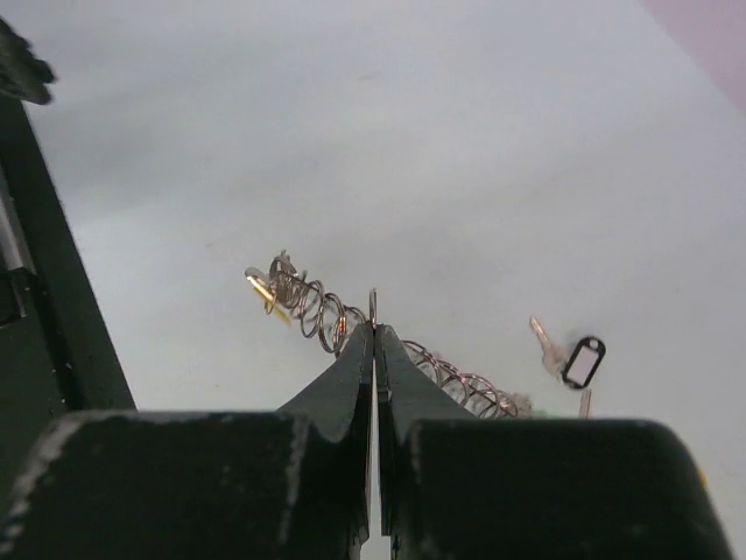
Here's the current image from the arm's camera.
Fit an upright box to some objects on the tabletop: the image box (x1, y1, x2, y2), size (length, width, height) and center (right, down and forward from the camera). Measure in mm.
1. black key tag: [562, 336, 606, 390]; [39, 22, 29]; [172, 70, 373] mm

